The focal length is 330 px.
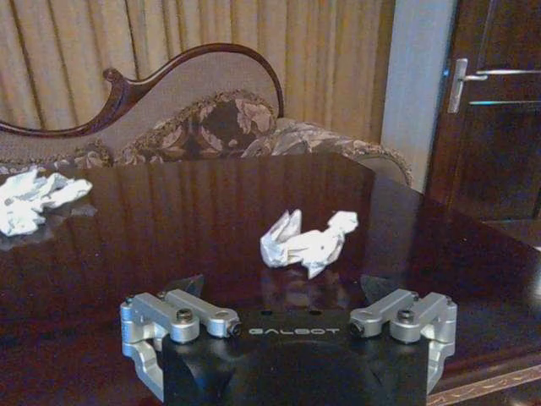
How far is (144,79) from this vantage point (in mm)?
1539

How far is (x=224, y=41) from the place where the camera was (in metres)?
2.038

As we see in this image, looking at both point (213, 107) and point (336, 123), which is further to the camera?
point (336, 123)

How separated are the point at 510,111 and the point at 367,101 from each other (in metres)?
1.004

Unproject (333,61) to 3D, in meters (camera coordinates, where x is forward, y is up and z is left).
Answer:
(2.237, 0.974, -0.451)

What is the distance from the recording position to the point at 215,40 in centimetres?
202.0

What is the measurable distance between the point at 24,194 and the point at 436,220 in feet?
1.374

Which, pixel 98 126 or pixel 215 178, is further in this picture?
pixel 98 126

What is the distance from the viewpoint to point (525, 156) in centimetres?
166.8

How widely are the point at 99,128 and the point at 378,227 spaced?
60.21 inches

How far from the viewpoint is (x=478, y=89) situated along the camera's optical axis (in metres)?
1.524

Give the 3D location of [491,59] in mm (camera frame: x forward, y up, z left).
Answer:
(1480, 655, -1012)

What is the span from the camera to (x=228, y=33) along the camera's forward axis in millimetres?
2030

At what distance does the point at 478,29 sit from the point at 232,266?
1.717 metres

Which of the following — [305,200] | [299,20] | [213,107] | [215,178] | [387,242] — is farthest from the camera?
[299,20]

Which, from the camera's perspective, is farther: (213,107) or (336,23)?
(336,23)

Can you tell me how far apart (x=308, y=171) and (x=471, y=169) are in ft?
5.071

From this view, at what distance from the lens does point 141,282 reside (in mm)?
233

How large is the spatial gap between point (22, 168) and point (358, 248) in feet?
4.756

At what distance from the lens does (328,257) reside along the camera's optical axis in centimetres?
26.2

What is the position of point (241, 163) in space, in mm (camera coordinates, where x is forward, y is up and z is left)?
(519, 64, 40)

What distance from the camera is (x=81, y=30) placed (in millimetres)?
1801

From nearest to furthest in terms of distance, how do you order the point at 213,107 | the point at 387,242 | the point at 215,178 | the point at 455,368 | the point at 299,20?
the point at 455,368
the point at 387,242
the point at 215,178
the point at 213,107
the point at 299,20
